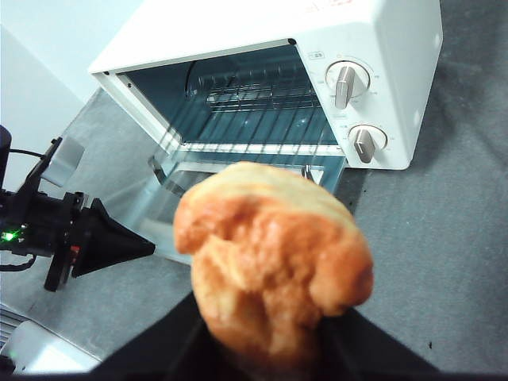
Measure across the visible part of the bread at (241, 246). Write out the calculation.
True span ~ 4.5 cm
Endpoints: (181, 199), (332, 316)
Span in the image = sqrt((332 - 181)**2 + (316 - 199)**2) = 191 px
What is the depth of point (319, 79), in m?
0.306
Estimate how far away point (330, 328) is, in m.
0.080
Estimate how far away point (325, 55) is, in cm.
28.3
